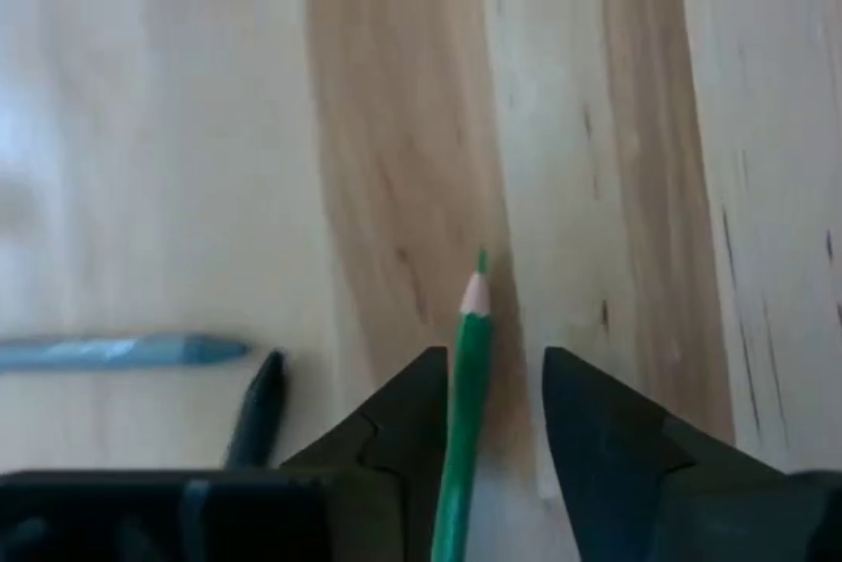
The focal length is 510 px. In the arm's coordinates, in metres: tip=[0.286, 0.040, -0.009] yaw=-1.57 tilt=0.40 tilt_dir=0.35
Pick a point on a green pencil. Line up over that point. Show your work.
Green pencil: at (465, 409)
Going straight down, the gripper lands at: (504, 371)
Gap right in the image ~ -0.008 m
Gap up in the image ~ -0.008 m
Image right, in the arm's axes = (cos(yaw), sin(yaw)) = (cos(-1.57), sin(-1.57)) = (0.001, -1.000)
Image up, in the arm's axes = (-sin(yaw), cos(yaw)) = (1.000, 0.001)
Move = gap right * image right + gap up * image up = -0.008 * (0.001, -1.000) + (-0.008) * (1.000, 0.001) = (-0.008, 0.008) m
New position = tip + move = (0.286, 0.040) + (-0.008, 0.008) = (0.278, 0.048) m
Length of the move = sqrt((-0.008)**2 + 0.008**2) = 0.011 m
Lined up before moving (within 0.02 m)? 0.011 < 0.02, so yes
